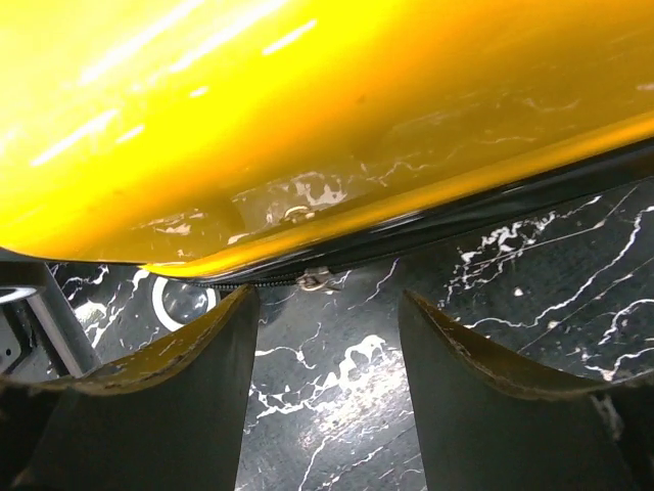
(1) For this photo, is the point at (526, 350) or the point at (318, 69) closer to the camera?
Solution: The point at (318, 69).
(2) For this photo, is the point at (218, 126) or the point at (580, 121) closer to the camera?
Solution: The point at (218, 126).
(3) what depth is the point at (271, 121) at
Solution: 6.9 cm.
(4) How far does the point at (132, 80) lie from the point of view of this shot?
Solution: 6.4 cm.
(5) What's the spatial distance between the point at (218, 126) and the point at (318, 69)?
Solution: 2.0 cm.
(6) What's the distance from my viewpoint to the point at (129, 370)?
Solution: 7.7 cm.
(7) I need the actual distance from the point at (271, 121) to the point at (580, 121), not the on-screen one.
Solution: 7.7 cm.
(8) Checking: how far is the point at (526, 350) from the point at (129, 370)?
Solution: 23.2 cm.
